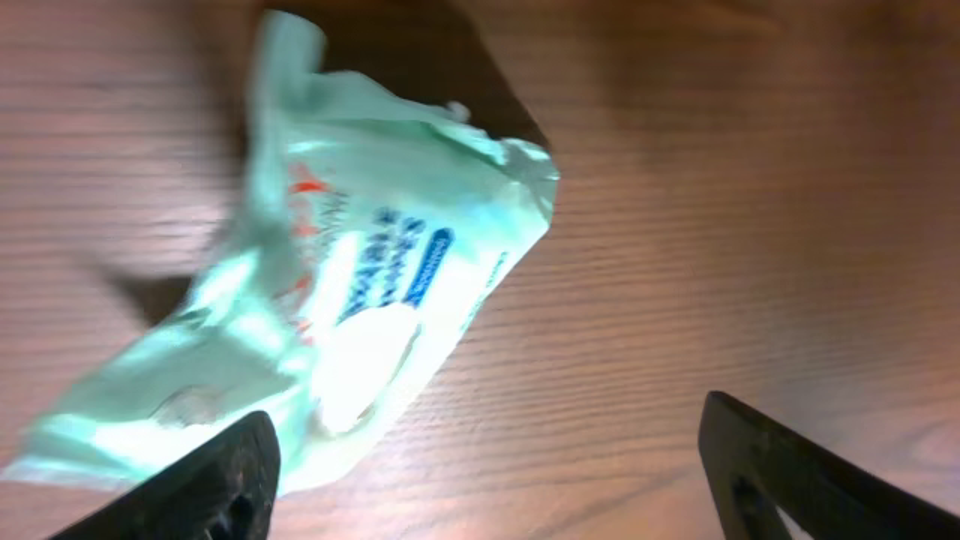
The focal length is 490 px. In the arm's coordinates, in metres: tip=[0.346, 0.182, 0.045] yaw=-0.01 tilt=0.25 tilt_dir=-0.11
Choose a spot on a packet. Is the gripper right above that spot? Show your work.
Packet: at (395, 212)
Where the gripper would land: (430, 308)
Error right in the image ~ -0.010 m
Error up in the image ~ 0.040 m
Image right, in the arm's axes = (cos(yaw), sin(yaw)) = (cos(-0.01), sin(-0.01)) = (1.000, -0.010)
Image up, in the arm's axes = (-sin(yaw), cos(yaw)) = (0.010, 1.000)
Move = error right * image right + error up * image up = -0.010 * (1.000, -0.010) + 0.040 * (0.010, 1.000) = (-0.010, 0.040) m
Target = tip + move = (0.346, 0.182) + (-0.010, 0.040) = (0.336, 0.222) m
Distance to move = sqrt((-0.010)**2 + 0.040**2) = 0.041 m
Lined up (within 0.02 m)? 0.041 >= 0.02, so no
